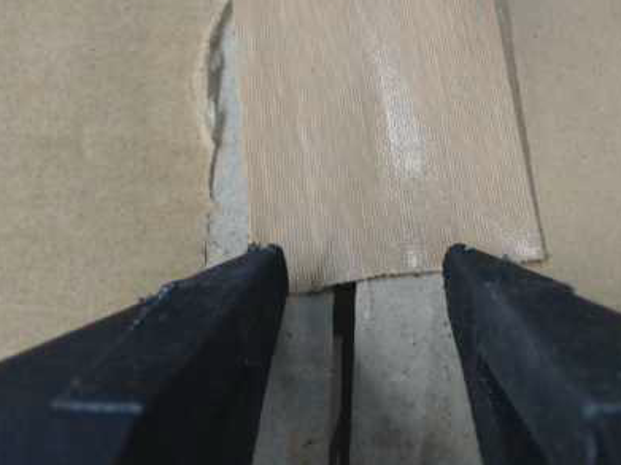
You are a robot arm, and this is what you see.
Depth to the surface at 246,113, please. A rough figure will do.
17cm
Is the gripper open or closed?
It is open
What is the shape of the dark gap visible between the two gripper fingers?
Long, narrow strip
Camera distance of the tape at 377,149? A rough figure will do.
17cm
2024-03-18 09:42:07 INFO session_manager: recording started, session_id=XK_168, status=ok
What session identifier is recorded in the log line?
XK_168
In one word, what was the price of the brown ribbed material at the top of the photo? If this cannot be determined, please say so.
Unknown
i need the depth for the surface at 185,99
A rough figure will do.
18cm
